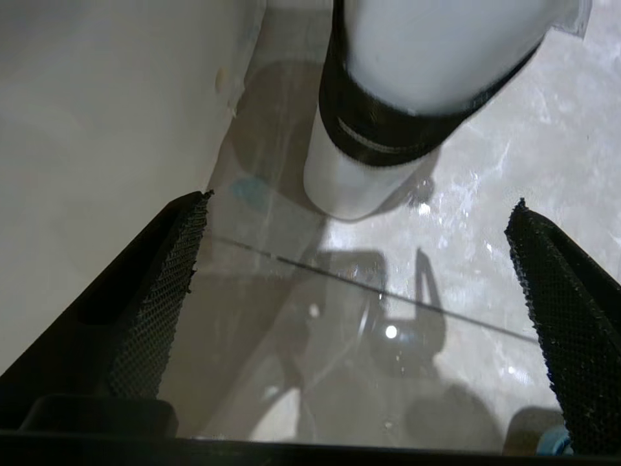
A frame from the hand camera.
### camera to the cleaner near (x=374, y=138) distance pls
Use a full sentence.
The cleaner near (x=374, y=138) lies at roughly 5.2 inches from the camera.

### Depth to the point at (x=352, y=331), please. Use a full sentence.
From where the picture was taken, the point at (x=352, y=331) is about 10.2 inches away.

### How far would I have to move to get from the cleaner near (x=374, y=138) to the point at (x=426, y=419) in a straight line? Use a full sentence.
As the crow flies, the cleaner near (x=374, y=138) to the point at (x=426, y=419) is 7.9 inches.

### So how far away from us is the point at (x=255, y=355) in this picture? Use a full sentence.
From the viewpoint of this photo, the point at (x=255, y=355) is 9.9 inches away.

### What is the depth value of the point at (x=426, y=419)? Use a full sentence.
The point at (x=426, y=419) has a depth from the camera of 10.1 inches.

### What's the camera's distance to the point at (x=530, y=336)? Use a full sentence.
The depth at the point at (x=530, y=336) is 10.9 inches.

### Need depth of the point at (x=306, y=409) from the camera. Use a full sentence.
The point at (x=306, y=409) sits 9.9 inches from the camera.

